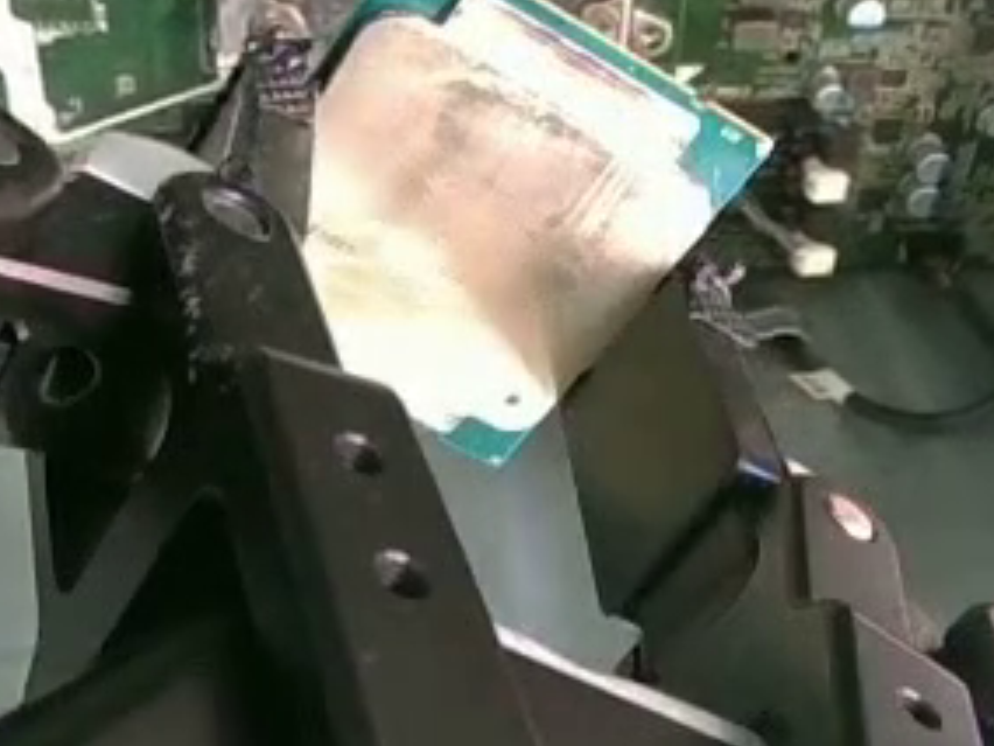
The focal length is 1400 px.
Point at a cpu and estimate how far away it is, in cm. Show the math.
Location: (505, 197)
Endpoints: (317, 109), (636, 305)
Span in the image = sqrt((636 - 317)^2 + (305 - 109)^2) = 374 px
Actual span: about 4.1 cm
Distance = focal length * actual span / span in the image = 1400 * 4.1 / 374 = 15.3 cm
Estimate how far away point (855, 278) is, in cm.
34.5
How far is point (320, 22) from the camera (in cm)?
30.5
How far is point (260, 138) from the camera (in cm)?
13.2
